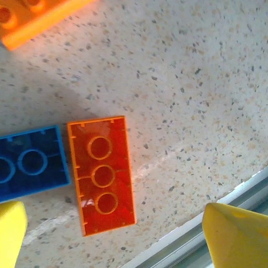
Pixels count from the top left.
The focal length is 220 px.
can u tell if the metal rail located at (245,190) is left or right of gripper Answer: right
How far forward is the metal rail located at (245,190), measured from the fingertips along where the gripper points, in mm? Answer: 70 mm
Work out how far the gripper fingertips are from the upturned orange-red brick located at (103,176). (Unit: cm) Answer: 3.5 cm
